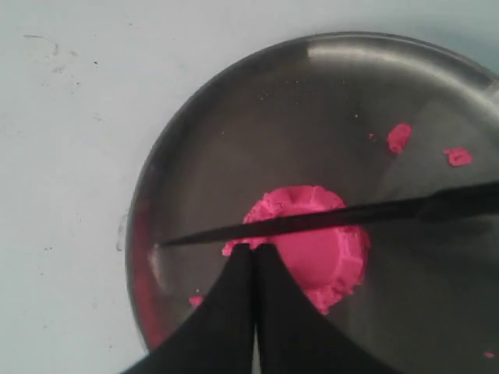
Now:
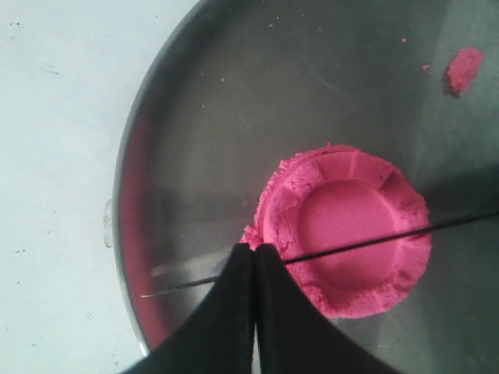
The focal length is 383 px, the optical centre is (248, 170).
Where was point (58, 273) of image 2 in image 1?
[75, 269]
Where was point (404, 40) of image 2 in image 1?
[356, 115]
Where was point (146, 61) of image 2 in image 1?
[168, 115]
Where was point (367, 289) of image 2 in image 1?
[312, 289]
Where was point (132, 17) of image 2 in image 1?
[162, 86]
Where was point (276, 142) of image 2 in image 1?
[258, 180]
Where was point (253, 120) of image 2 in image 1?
[242, 162]
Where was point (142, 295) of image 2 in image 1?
[140, 287]
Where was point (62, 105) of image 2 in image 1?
[101, 142]
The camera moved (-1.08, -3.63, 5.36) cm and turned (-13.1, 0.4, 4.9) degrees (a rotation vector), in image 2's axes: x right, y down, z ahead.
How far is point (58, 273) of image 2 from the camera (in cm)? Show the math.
Same point in image 1: (75, 269)
Lens distortion: small
Without the rotation = (75, 269) rotated by (13.1, -0.4, -4.9) degrees = (83, 193)
Disparity in y = 193 - 273 = -80 px
Pixels from centre = 193 - 170 = 23 px
Depth = (focal length * move down - pixels from centre * move ahead) / disparity = (383 * (-3.63) - 23 * 5.36) / (-80) = (-1390.29 - 123.28) / (-80) = -1513.57 / (-80) = 18.9 cm
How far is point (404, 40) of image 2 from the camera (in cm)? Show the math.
Same point in image 1: (356, 115)
Lens distortion: small
Without the rotation = (356, 115) rotated by (13.1, -0.4, -4.9) degrees = (351, 11)
Disparity in x = 351 - 404 = -53 px
Pixels from centre = 351 - 248 = 103 px
Depth = (focal length * move right - pixels from centre * move ahead) / disparity = (383 * (-1.08) - 103 * 5.36) / (-53) = (-413.64 - 552.08) / (-53) = -965.72 / (-53) = 18.2 cm
